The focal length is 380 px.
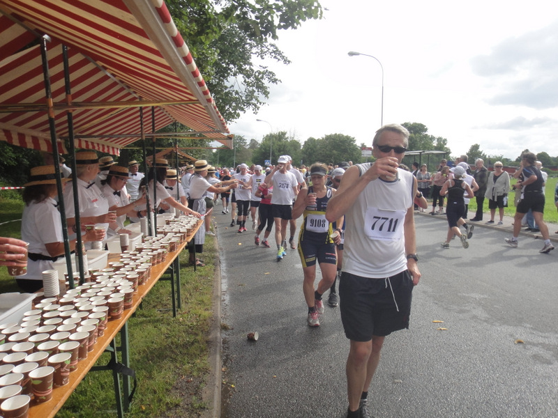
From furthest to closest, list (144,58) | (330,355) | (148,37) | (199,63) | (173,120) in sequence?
(199,63), (173,120), (330,355), (144,58), (148,37)

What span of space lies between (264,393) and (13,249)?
214 centimetres

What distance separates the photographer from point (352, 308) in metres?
2.53

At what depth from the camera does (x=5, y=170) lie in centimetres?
2005

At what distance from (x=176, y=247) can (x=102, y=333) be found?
2.37 m

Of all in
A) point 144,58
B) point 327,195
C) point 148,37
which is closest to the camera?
point 148,37

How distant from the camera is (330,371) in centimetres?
348

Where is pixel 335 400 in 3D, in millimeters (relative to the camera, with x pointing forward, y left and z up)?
(3033, -451, -1518)

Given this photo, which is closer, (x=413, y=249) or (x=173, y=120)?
(x=413, y=249)

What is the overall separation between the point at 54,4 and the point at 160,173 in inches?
179

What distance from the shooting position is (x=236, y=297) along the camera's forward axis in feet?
18.5

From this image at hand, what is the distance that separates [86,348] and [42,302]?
2.15 feet

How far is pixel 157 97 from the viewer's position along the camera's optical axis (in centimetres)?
458

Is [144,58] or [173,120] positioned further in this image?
[173,120]

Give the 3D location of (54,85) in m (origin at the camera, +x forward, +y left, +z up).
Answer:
(4.21, 2.47, 1.36)

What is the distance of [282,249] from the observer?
316 inches

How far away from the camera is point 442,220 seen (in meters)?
13.5

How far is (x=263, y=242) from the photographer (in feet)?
30.7

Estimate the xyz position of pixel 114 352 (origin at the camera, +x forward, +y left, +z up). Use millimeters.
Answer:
(2547, 1093, -954)

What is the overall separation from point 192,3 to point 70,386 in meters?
6.13

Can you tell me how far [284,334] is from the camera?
4.30 meters

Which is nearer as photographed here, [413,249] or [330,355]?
[413,249]

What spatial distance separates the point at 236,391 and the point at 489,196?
11.7 meters
